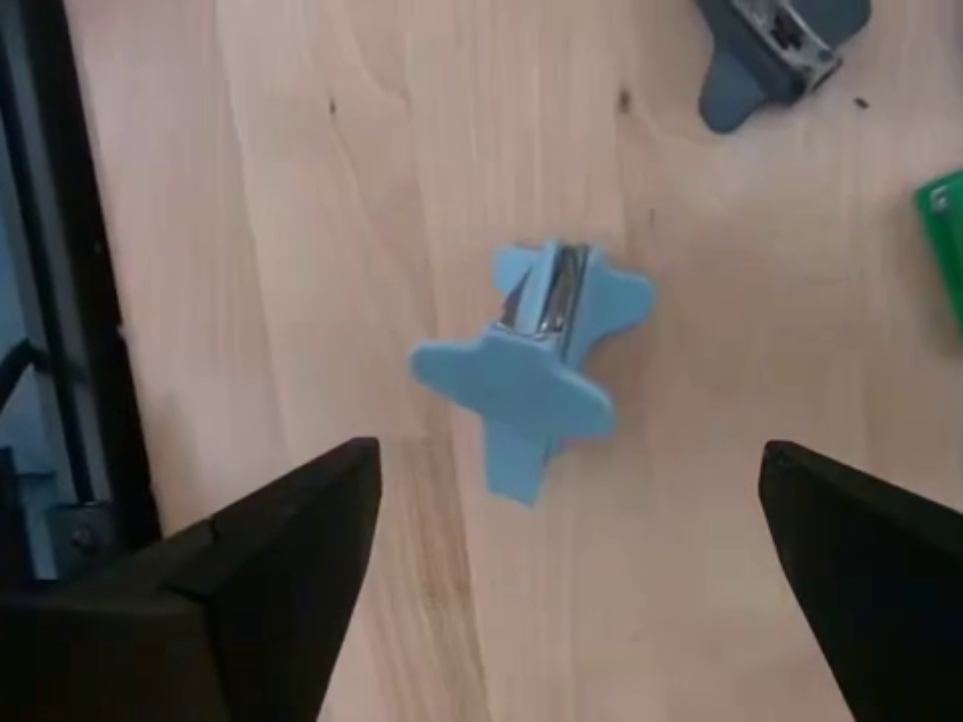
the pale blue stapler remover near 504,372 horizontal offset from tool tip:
Left 0.013 meters.
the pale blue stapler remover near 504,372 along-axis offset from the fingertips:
0.008 meters.
